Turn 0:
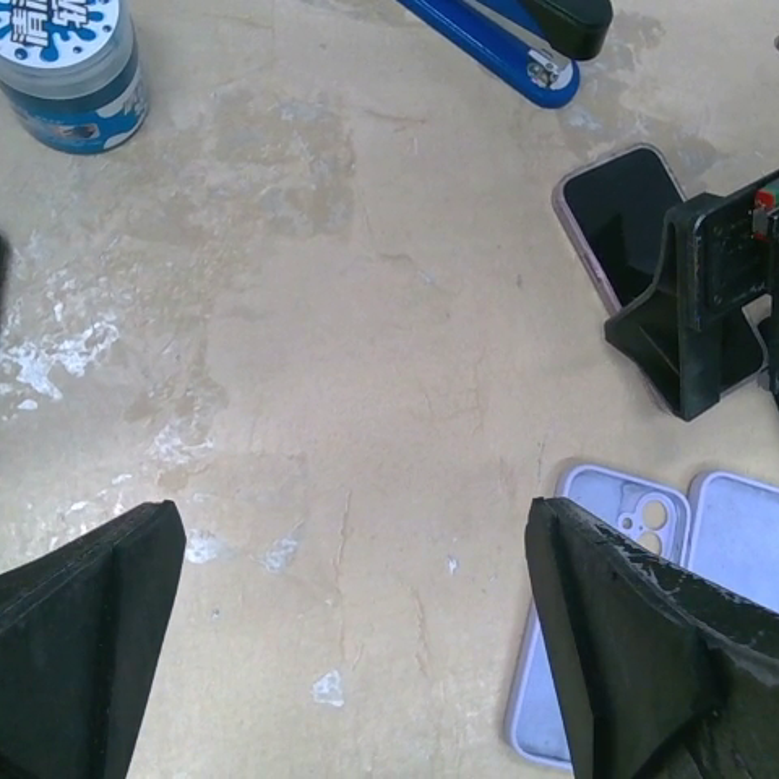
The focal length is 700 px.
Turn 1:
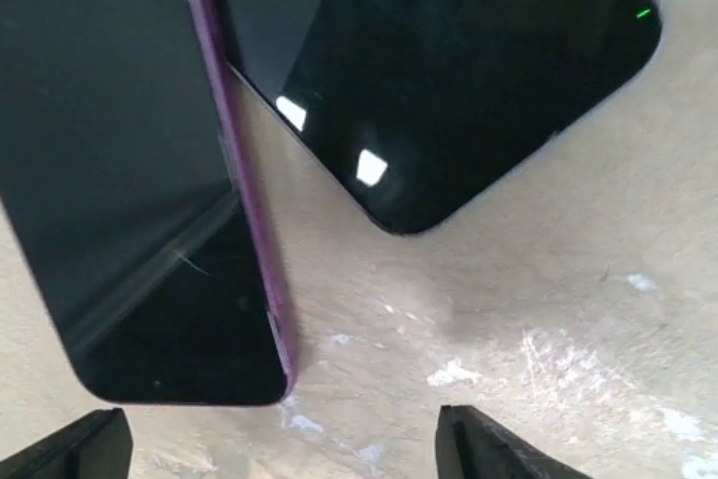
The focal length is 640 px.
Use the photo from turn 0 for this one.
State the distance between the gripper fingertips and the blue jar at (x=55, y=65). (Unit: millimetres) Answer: About 240 millimetres from the blue jar at (x=55, y=65).
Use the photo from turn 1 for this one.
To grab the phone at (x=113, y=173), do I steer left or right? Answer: I'd say left.
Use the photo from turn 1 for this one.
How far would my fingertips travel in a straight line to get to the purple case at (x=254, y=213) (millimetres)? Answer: My estimate: 50 millimetres.
